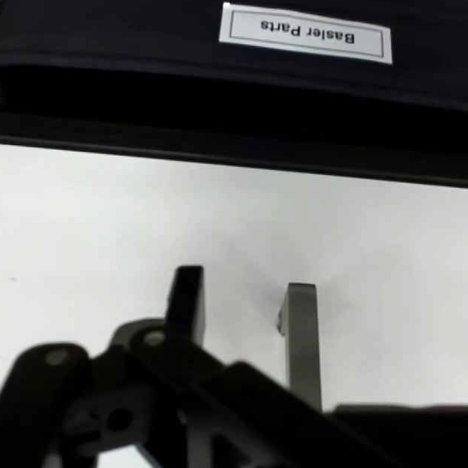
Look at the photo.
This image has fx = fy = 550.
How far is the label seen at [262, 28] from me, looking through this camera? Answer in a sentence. Seen from the camera, the label seen at [262, 28] lies at a depth of 285 mm.
